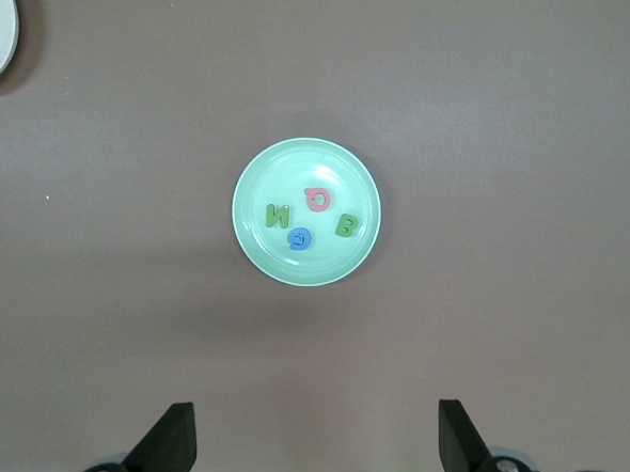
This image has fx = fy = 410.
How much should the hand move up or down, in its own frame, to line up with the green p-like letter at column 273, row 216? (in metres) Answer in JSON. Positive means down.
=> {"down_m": -0.069}
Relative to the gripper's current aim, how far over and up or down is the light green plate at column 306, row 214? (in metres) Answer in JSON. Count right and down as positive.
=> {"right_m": -0.036, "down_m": -0.072}
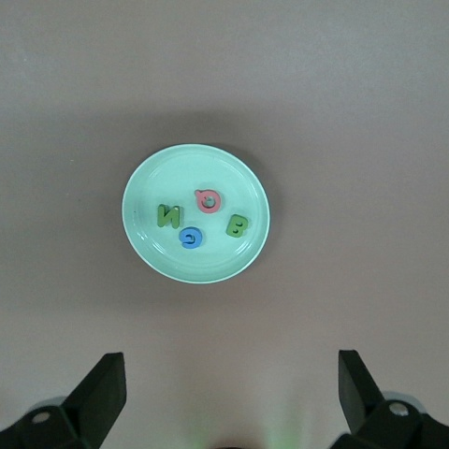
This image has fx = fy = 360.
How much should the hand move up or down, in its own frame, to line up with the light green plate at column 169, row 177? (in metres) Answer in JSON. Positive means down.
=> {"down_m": -0.087}
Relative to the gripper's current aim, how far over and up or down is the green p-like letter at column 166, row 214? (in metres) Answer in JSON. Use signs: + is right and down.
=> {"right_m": -0.109, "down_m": -0.036}
